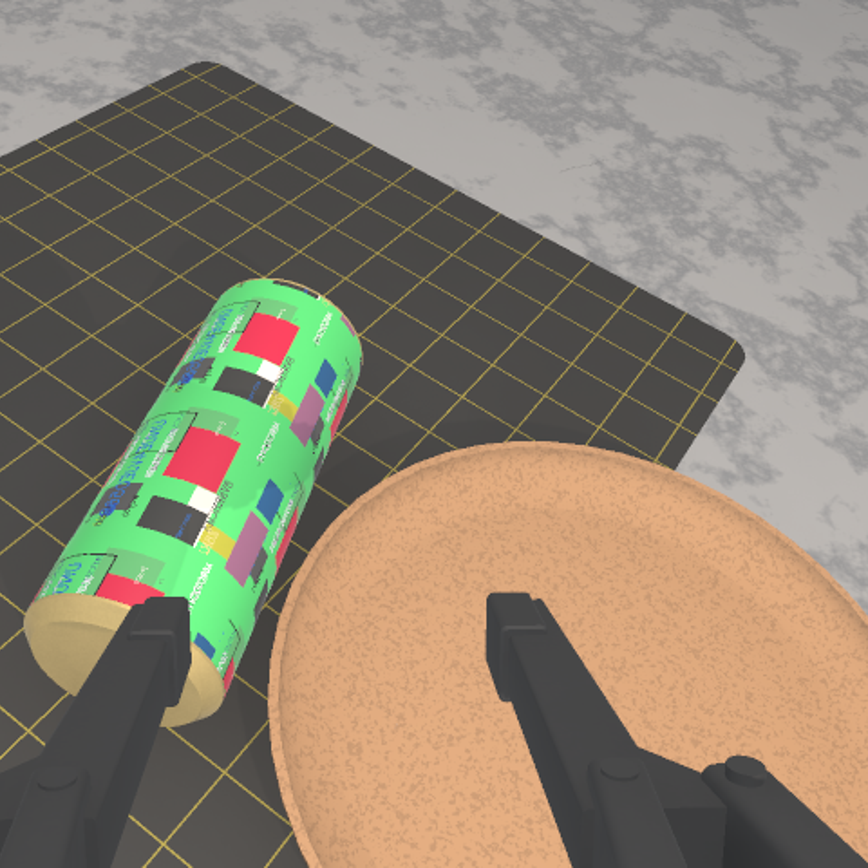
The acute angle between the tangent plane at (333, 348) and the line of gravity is 45°.
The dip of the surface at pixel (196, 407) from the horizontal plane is 19°.
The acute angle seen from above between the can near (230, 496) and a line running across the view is 77°.
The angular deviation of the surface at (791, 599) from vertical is 63°.
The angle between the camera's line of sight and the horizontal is 46°.
